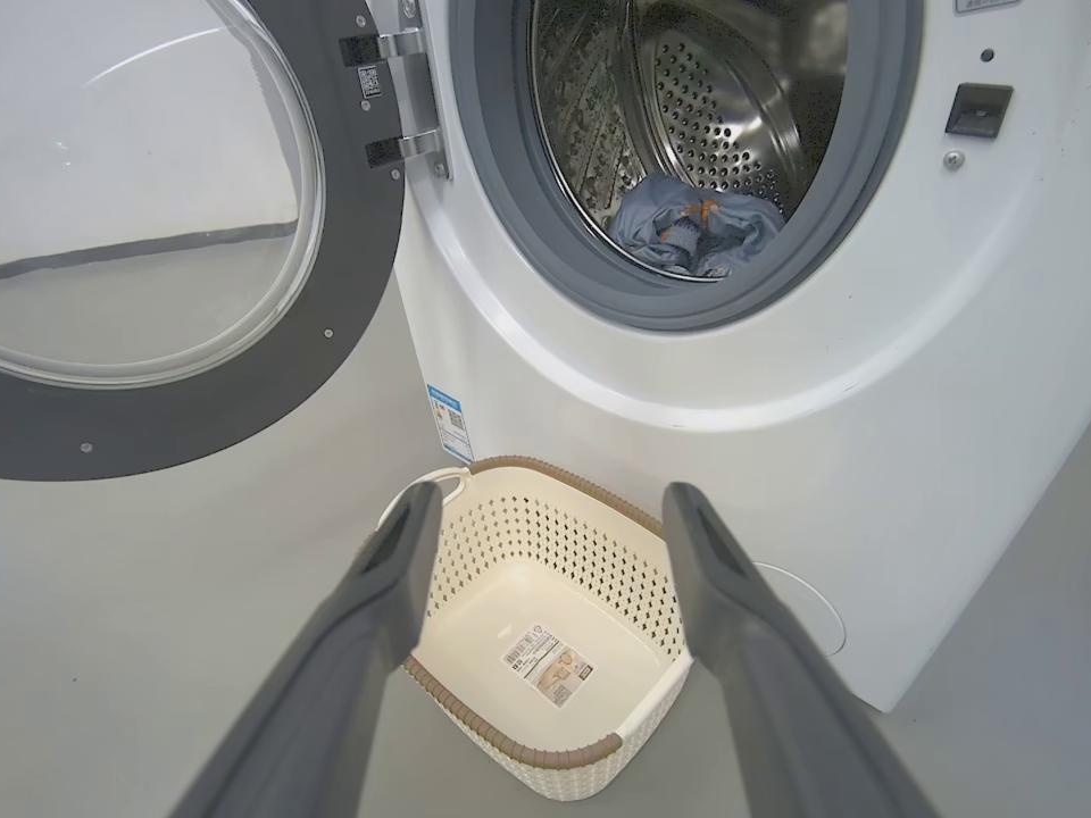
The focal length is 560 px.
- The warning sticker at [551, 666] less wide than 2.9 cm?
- No.
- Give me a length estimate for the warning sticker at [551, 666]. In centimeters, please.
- About 6.8 cm.
